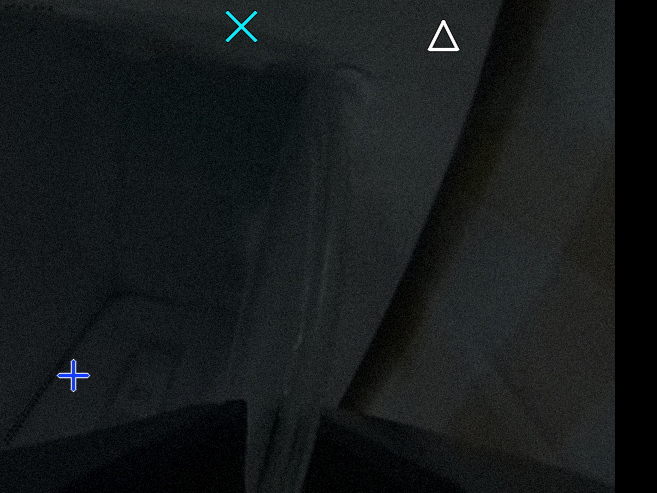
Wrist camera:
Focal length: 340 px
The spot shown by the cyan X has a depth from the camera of 9 centimeters.
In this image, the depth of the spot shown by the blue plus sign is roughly 27 centimeters.
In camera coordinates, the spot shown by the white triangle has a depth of 9 centimeters.
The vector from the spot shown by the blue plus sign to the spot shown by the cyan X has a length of 33 centimeters.
